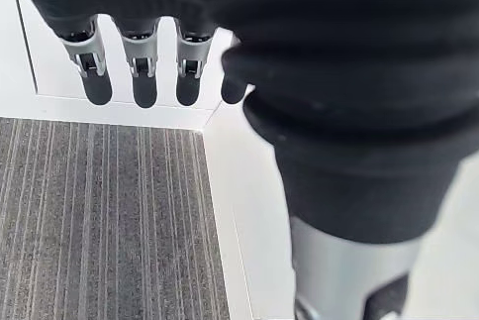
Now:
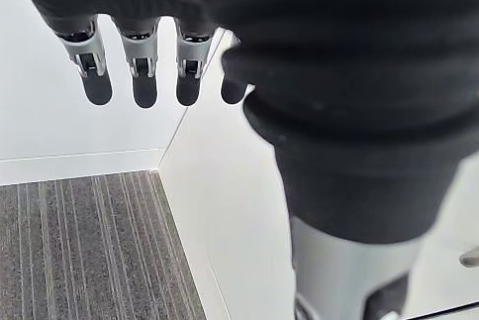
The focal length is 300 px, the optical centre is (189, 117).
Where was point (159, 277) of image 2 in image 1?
[186, 231]
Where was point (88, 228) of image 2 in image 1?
[127, 173]
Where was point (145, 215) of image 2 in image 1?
[182, 172]
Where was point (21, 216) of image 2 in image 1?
[70, 151]
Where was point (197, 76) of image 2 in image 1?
on the gripper
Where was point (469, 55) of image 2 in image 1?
on the gripper
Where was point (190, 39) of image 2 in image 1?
on the gripper
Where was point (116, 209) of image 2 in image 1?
[155, 161]
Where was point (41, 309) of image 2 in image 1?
[77, 234]
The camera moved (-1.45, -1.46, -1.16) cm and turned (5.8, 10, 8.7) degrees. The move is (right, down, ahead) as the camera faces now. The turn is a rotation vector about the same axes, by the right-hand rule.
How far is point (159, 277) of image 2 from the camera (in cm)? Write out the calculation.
In image 1: (186, 231)
Lens distortion: small
With the camera's turn undone = (186, 231) rotated by (-5.8, -10, -8.7) degrees = (153, 272)
Parallax in x = 153 - 159 = -6 px, too small to triangulate
Depth by eye ≈ 62.4 cm
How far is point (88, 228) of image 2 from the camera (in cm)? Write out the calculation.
In image 1: (127, 173)
Lens distortion: small
With the camera's turn undone = (127, 173) rotated by (-5.8, -10, -8.7) degrees = (80, 223)
Parallax in x = 80 - 88 = -8 px, too small to triangulate
Depth by eye ≈ 65.1 cm
